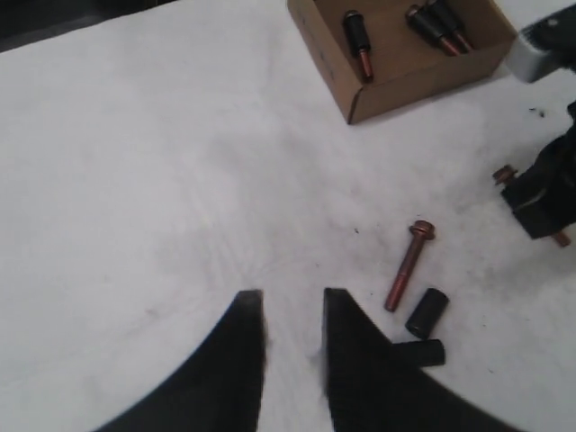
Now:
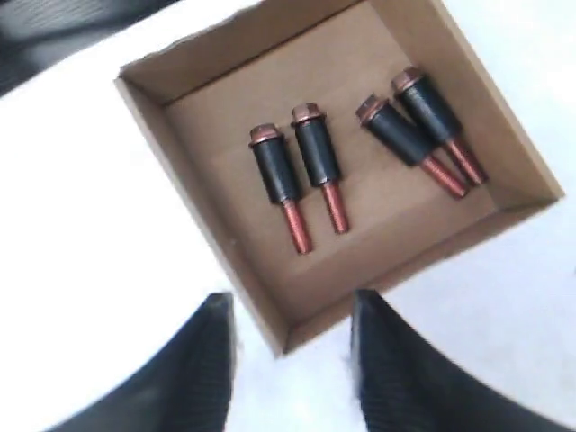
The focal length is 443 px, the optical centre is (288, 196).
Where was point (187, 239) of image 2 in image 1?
[306, 55]
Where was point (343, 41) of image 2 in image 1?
out of view
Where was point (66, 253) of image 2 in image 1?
[236, 53]
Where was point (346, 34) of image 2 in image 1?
out of view
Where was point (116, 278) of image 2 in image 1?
[263, 69]
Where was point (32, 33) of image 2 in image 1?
out of view
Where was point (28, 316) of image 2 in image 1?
[209, 82]
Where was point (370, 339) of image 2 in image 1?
on the gripper
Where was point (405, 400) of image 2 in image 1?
on the gripper
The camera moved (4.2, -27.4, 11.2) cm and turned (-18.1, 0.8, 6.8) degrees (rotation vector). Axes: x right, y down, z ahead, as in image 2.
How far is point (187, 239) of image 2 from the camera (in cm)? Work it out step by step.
In image 1: (306, 55)
Lens distortion: small
Corrected for the turn = (306, 55) rotated by (18.1, -0.8, -6.8) degrees = (273, -124)
Parallax in y = -124 − 239 = -363 px
Pixels from centre = -124 − 196 = -320 px
Depth = (focal length × move down − pixels from centre × move ahead) / parallax = (443 × (-27.4) − (-320) × 11.2) / (-363) = (-12138.2 − (-3584)) / (-363) = -8554.2 / (-363) = 23.6 cm
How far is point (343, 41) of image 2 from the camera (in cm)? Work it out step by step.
In image 1: out of view, so can't triangulate
Depth by eye ≈ 24.7 cm
